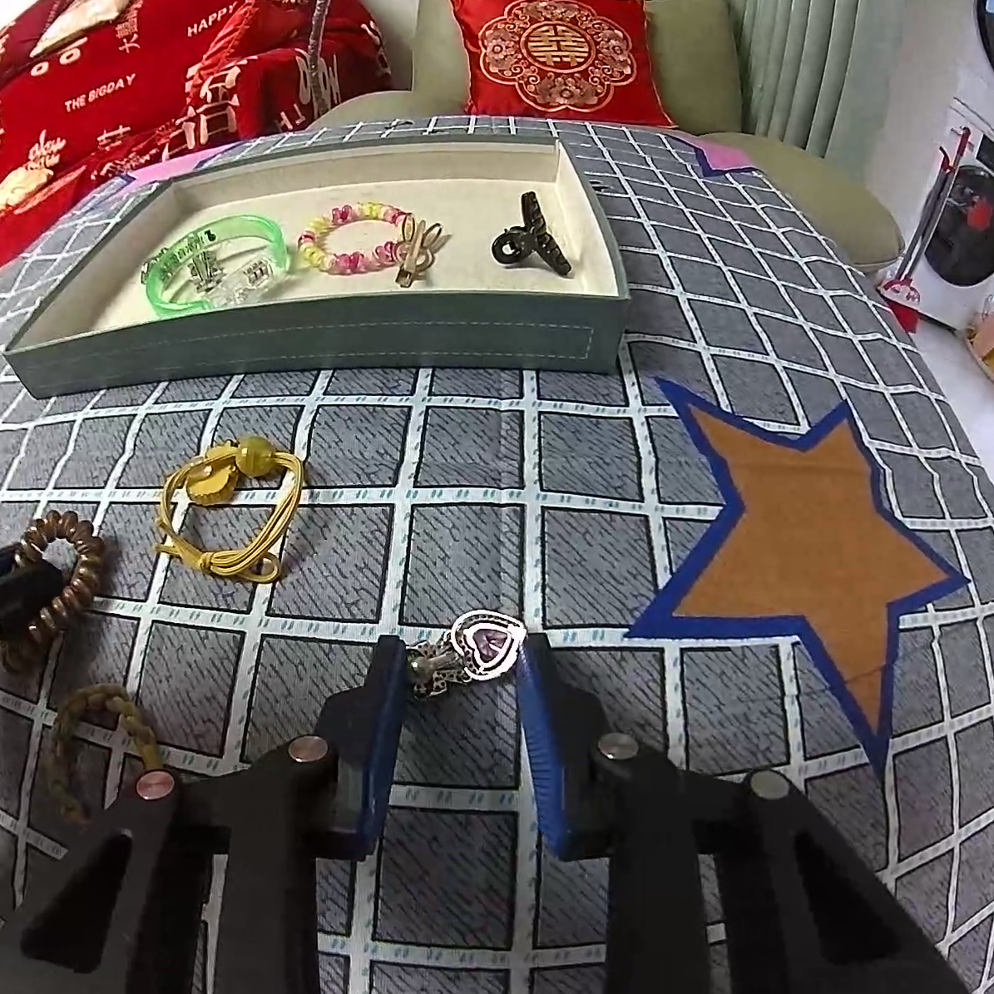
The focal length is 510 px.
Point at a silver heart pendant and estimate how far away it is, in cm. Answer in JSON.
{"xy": [483, 637], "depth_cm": 13.4}
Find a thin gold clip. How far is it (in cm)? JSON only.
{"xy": [419, 243], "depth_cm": 22.5}
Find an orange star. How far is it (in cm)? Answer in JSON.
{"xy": [807, 554], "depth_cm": 14.4}
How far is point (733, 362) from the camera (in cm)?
19.3
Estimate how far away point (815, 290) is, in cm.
23.8
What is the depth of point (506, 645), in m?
0.133
